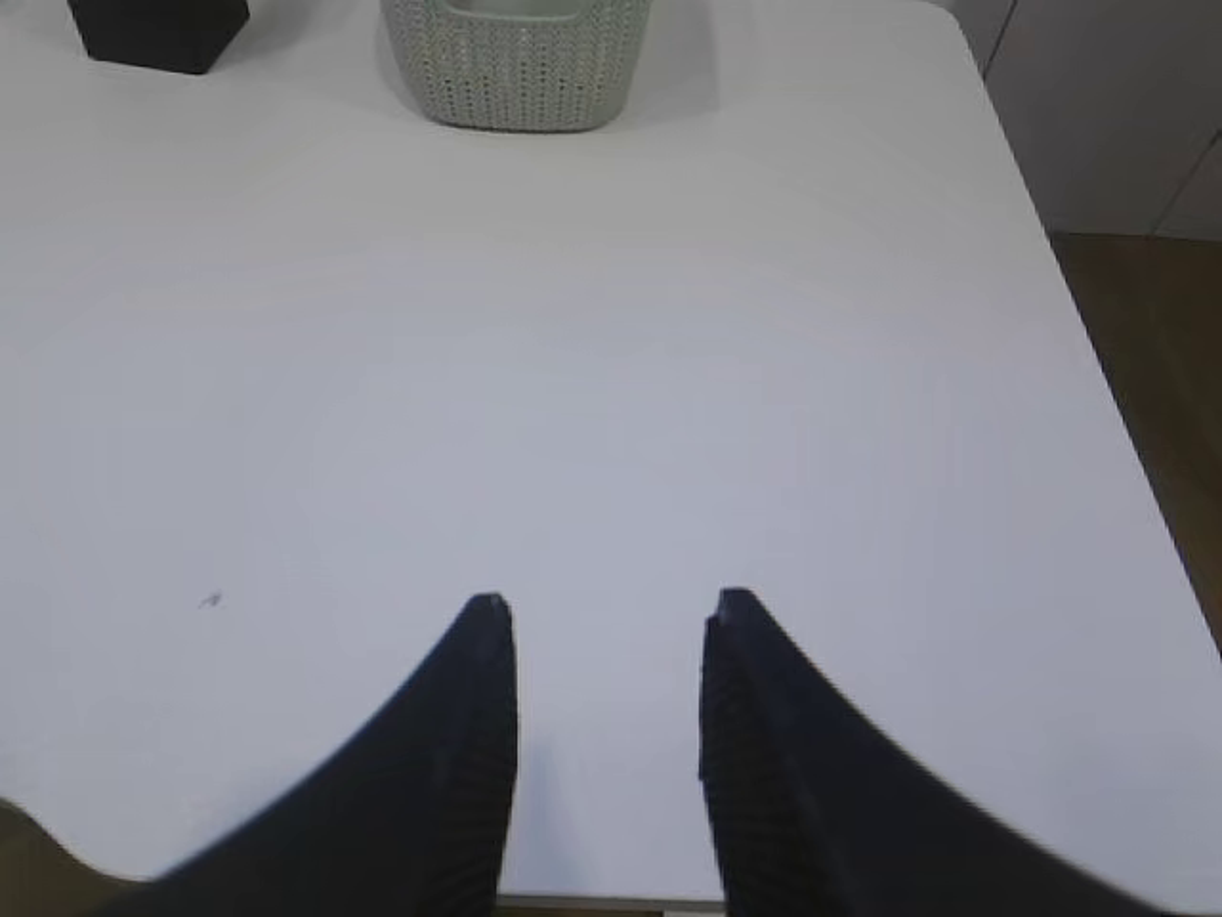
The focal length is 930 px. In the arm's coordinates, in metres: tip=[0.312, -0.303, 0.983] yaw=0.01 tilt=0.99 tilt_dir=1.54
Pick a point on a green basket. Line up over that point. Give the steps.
Green basket: pixel (493, 65)
Where the gripper would land: (554, 861)
Gap right in the image ≈ -0.037 m
Gap up in the image ≈ 0.387 m
Image right, in the arm's axes = (cos(yaw), sin(yaw)) = (cos(0.01), sin(0.01)) = (1.000, 0.010)
Image up, in the arm's axes = (-sin(yaw), cos(yaw)) = (-0.010, 1.000)
Move = gap right * image right + gap up * image up = -0.037 * (1.000, 0.010) + 0.387 * (-0.010, 1.000) = (-0.041, 0.387) m
New position = tip + move = (0.312, -0.303) + (-0.041, 0.387) = (0.271, 0.084) m
Length of the move = sqrt((-0.041)^2 + 0.387^2) = 0.389 m
Lined up to begin with (within 0.02 m)? 0.389 >= 0.02, so no
